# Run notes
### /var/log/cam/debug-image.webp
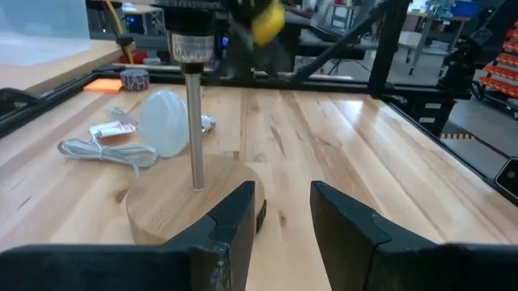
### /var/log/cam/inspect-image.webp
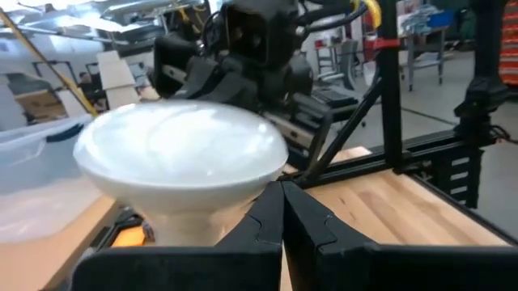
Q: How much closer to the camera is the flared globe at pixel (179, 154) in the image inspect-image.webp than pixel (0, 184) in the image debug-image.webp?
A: 18.4cm
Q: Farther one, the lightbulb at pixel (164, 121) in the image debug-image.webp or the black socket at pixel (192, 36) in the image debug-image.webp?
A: the lightbulb
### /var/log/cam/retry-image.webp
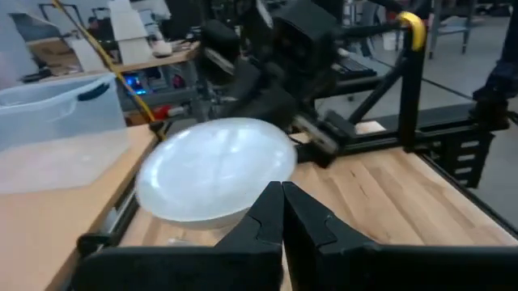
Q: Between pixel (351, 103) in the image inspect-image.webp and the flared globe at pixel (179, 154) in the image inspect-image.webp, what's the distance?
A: 111.3cm
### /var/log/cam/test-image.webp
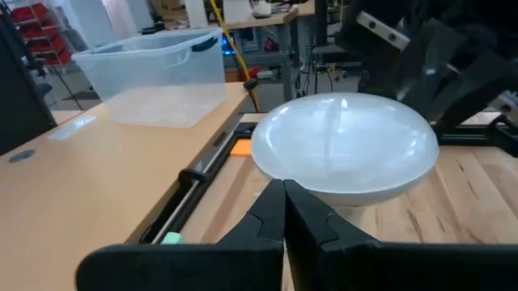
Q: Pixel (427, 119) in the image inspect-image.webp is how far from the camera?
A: 301.9cm
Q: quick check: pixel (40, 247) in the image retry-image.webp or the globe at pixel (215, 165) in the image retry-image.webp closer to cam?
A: the globe at pixel (215, 165) in the image retry-image.webp
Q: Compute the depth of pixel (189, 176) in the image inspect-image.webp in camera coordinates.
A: 11.3cm
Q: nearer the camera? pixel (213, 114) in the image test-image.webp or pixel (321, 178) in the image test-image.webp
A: pixel (321, 178) in the image test-image.webp
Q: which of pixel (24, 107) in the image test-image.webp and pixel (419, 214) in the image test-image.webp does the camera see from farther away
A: pixel (24, 107) in the image test-image.webp
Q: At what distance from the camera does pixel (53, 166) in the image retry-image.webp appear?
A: 73.0cm
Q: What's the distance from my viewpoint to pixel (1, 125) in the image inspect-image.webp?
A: 396.0cm
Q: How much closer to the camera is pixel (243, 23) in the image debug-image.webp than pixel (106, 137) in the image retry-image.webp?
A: 54.4cm
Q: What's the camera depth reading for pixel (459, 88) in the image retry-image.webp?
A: 294.6cm
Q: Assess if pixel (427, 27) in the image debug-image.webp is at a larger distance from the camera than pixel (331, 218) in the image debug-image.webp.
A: yes
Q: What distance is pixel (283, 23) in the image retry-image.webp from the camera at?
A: 22.1cm
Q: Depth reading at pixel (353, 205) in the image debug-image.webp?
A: 8.1cm
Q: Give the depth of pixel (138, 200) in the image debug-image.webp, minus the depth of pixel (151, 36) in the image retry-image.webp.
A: -196.0cm
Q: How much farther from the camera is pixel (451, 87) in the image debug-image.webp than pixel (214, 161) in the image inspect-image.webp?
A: 61.3cm
